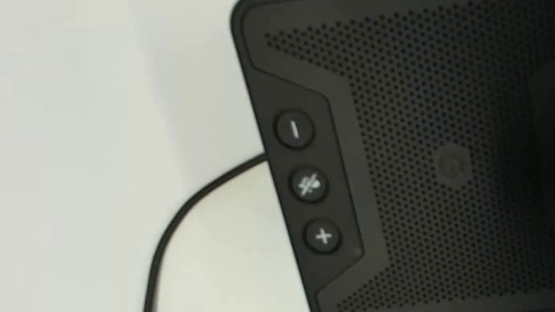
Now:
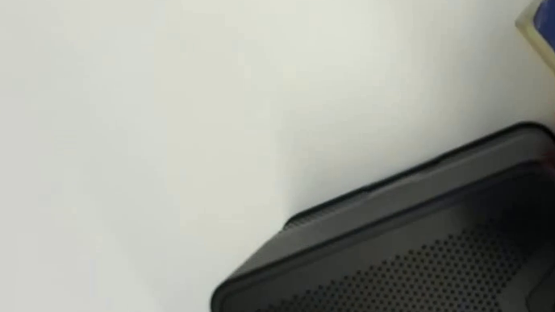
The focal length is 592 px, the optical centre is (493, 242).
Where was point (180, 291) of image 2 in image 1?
[177, 43]
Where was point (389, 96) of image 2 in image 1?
out of view
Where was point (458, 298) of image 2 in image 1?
[489, 71]
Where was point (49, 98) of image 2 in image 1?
out of view
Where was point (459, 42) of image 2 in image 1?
out of view
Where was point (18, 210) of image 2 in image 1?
out of view
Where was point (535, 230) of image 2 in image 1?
out of view
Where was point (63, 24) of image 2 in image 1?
out of view
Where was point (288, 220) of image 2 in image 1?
out of view
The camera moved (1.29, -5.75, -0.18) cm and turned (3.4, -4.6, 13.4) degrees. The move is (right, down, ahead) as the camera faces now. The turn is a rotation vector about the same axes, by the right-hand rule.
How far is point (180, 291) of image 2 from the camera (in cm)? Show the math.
Same point in image 1: (177, 43)
Lens distortion: small
Without the rotation = (177, 43) rotated by (-3.4, 4.6, -13.4) degrees = (208, 157)
Shift in y = 157 - 291 = -134 px
Pixels from centre = 157 - 242 = -85 px
Depth = (focal length × move down - pixels from centre × move ahead) / shift = (592 × (-5.75) - (-85) × (-0.18)) / (-134) = (-3404 - 15.3) / (-134) = -3419.3 / (-134) = 25.5 cm
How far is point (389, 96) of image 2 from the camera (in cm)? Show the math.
Same point in image 1: out of view, so can't triangulate
Depth by eye ≈ 22.5 cm
